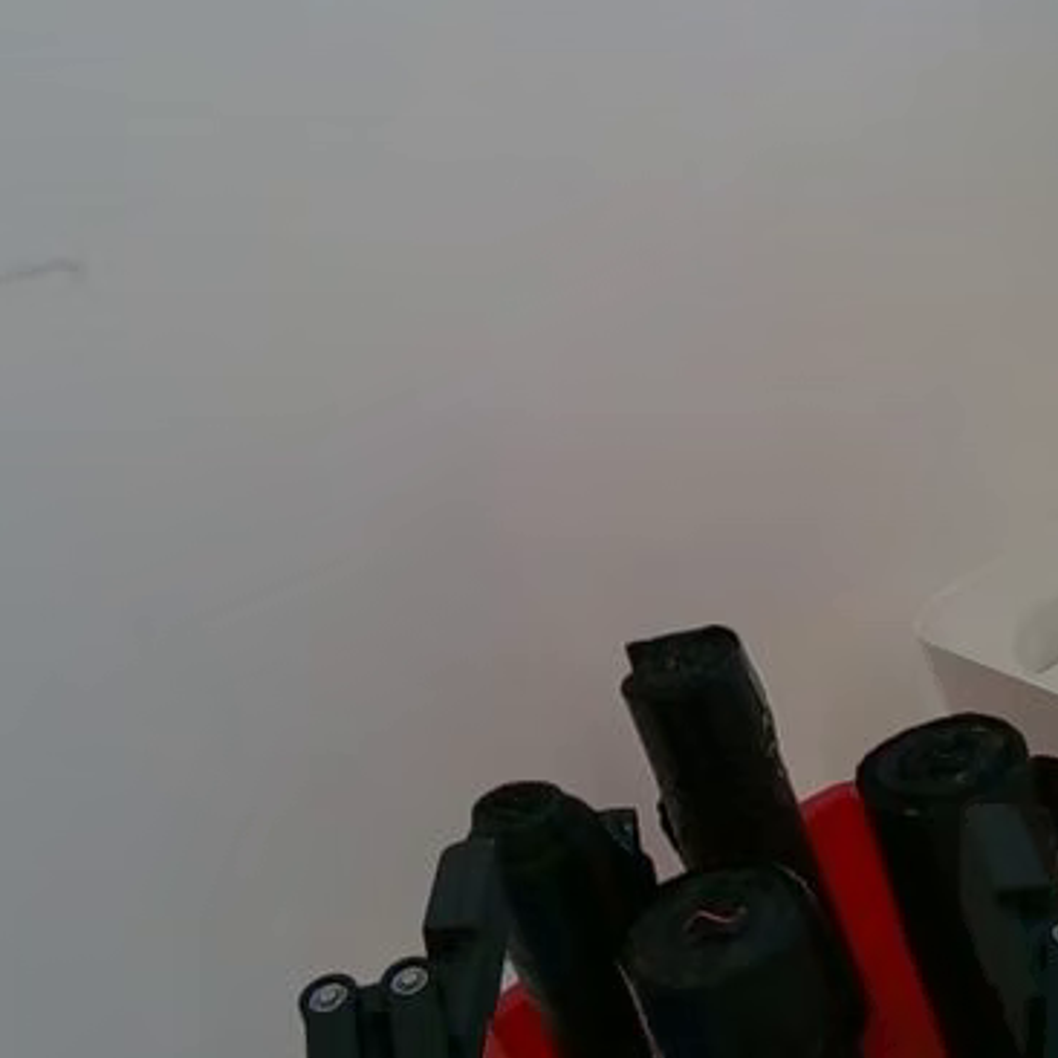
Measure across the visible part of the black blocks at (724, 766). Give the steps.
Actual size ≈ 4.3 cm
Opposite edges: (657, 788), (778, 749)
Size in the image = sqrt((778 - 657)^2 + (788 - 749)^2) = 127 px
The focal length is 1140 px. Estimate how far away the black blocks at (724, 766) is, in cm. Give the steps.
Depth = focal length * actual size / size in the image = 1140 * 4.3 / 127 = 38.6 cm
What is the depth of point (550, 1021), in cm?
34.1
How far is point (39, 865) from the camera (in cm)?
40.1
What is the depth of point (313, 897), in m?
0.447
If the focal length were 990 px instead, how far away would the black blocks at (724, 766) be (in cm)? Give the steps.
Depth = focal length * actual size / size in the image = 990 * 4.3 / 127 = 33.5 cm
